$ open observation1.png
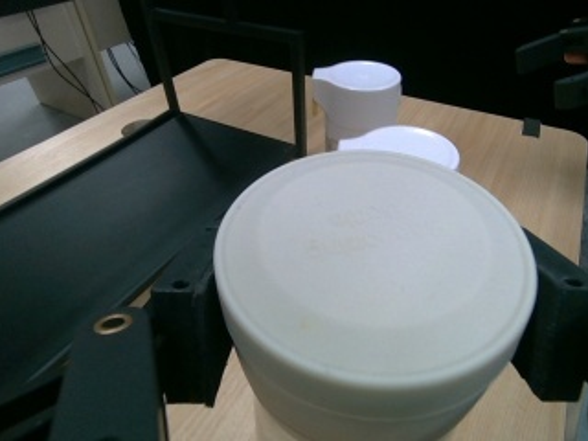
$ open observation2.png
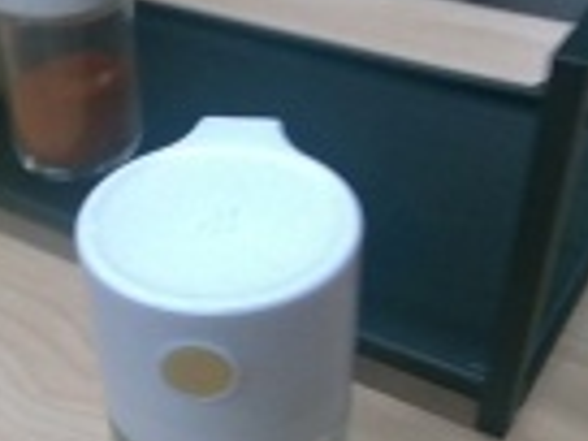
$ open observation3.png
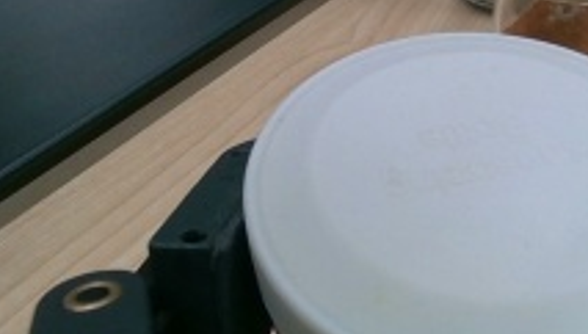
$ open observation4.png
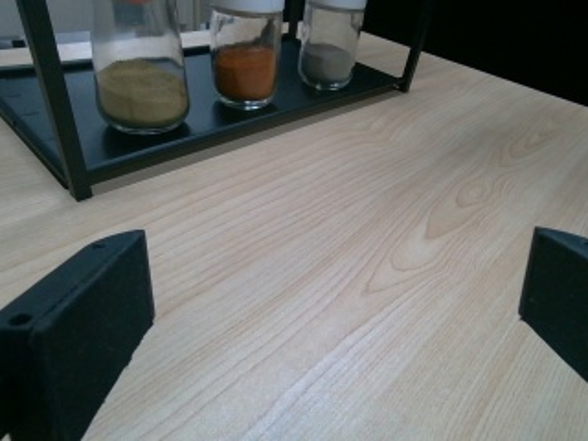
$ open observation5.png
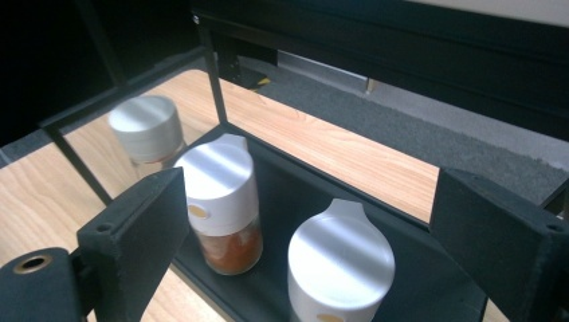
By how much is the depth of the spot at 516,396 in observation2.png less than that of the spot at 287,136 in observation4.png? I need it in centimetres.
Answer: 4.7 cm
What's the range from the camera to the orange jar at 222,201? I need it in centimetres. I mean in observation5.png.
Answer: 21.0 cm
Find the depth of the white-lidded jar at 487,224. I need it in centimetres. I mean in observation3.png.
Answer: 6.4 cm
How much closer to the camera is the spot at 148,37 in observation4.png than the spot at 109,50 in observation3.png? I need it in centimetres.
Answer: 7.4 cm
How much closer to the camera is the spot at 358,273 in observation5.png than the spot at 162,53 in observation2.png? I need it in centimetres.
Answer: 36.6 cm
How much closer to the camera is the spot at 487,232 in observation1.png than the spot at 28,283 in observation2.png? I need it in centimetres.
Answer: 31.7 cm
